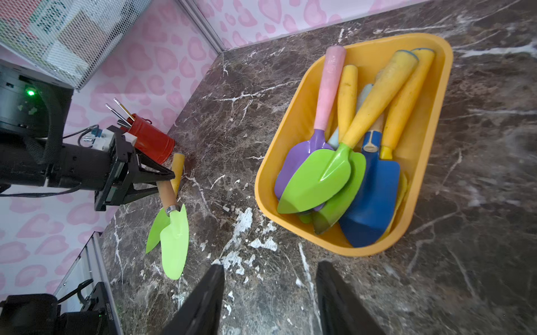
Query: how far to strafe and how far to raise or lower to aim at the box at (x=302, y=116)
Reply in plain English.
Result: The lateral and vertical move bringing the gripper in line with the box at (x=302, y=116) is 5.2 cm right and 2.7 cm up.
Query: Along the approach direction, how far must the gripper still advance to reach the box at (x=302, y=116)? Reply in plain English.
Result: Along the gripper's pointing direction, the box at (x=302, y=116) lies ahead of the fingertips by 22.3 cm.
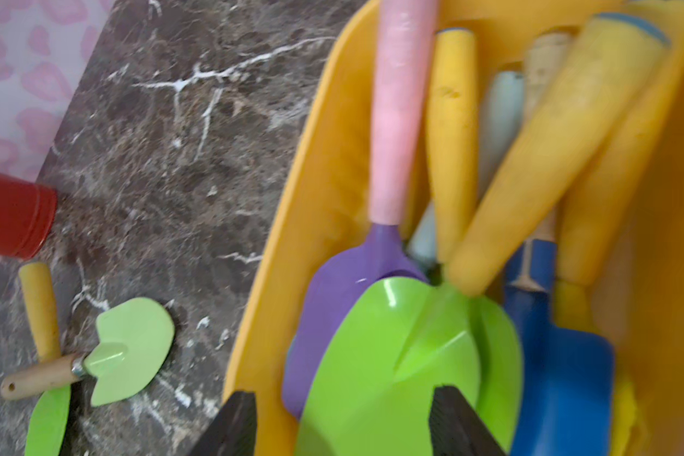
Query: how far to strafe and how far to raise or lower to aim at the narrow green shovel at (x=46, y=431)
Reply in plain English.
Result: The lateral and vertical move bringing the gripper in line with the narrow green shovel at (x=46, y=431) is 26.1 cm left and 22.8 cm down.
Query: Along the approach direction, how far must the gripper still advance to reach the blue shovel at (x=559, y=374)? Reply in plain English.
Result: Along the gripper's pointing direction, the blue shovel at (x=559, y=374) lies ahead of the fingertips by 3.9 cm.
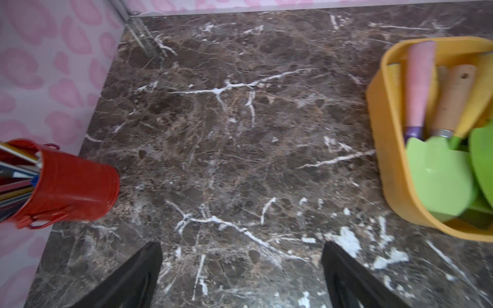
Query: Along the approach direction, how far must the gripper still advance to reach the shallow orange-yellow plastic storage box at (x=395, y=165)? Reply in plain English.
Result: Along the gripper's pointing direction, the shallow orange-yellow plastic storage box at (x=395, y=165) lies ahead of the fingertips by 12.2 cm.
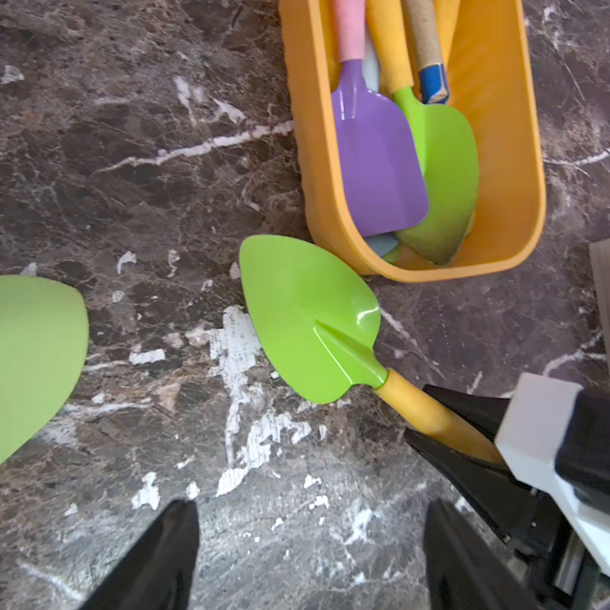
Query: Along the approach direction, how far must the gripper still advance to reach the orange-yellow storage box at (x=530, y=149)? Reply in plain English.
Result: Along the gripper's pointing direction, the orange-yellow storage box at (x=530, y=149) lies ahead of the fingertips by 21.6 cm.
